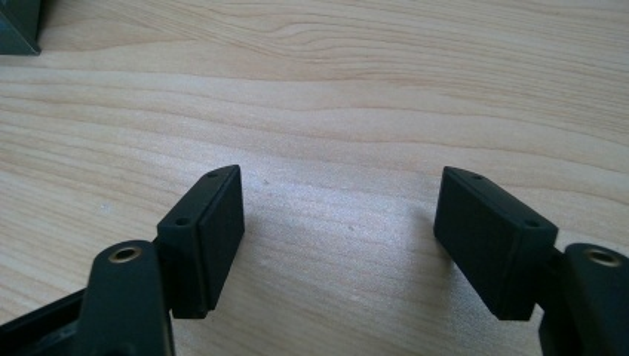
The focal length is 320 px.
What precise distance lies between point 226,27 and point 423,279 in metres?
0.14

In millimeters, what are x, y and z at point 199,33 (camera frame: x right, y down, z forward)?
(-55, -69, 153)

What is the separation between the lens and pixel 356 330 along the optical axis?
0.10m

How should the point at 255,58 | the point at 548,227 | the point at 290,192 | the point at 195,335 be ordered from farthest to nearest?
the point at 255,58
the point at 290,192
the point at 195,335
the point at 548,227

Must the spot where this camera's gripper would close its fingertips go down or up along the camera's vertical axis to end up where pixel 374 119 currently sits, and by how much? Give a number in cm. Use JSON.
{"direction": "up", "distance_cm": 3.0}

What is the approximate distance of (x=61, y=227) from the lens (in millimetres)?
107

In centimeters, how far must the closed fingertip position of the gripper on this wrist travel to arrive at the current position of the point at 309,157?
2.0

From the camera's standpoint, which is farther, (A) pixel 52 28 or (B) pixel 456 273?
(A) pixel 52 28

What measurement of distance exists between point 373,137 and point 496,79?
0.07 metres

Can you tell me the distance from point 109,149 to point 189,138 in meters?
0.03

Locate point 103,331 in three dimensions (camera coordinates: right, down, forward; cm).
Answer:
(-3.0, 2.2, 4.6)

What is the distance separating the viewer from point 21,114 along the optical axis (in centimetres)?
12.9

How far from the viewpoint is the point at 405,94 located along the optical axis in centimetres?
14.0

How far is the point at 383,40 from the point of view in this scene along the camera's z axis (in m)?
0.15

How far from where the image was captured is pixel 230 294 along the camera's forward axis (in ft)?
0.33

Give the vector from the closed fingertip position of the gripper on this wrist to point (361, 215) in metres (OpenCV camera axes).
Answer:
(0.008, 0.007, 0.000)

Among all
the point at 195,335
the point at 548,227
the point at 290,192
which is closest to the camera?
the point at 548,227

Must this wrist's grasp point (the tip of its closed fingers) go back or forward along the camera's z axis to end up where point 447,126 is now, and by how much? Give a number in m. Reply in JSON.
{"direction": "forward", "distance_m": 0.020}

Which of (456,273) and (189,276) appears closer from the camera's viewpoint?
(189,276)

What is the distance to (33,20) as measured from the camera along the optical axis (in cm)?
14.9

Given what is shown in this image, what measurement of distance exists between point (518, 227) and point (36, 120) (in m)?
0.17

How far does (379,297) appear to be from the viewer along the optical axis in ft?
0.33

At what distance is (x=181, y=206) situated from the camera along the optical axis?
0.234 ft

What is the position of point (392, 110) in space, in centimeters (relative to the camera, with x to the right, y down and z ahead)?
(3.3, -2.8, 13.5)

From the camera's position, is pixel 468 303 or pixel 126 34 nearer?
pixel 468 303

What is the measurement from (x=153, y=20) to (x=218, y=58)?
0.146ft

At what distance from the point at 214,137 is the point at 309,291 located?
6.8 centimetres
